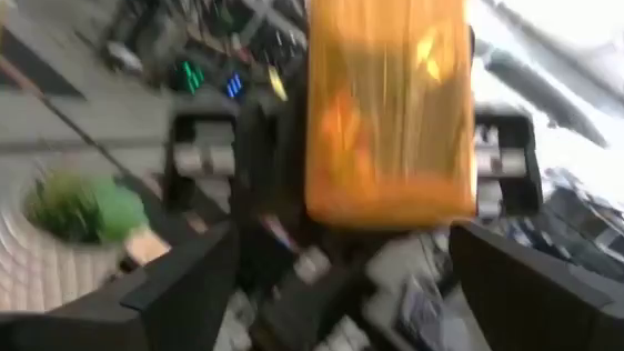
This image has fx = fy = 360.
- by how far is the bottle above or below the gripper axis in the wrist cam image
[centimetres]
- Up: 2.2 centimetres.
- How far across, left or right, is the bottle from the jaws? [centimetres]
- Right: 1.1 centimetres.
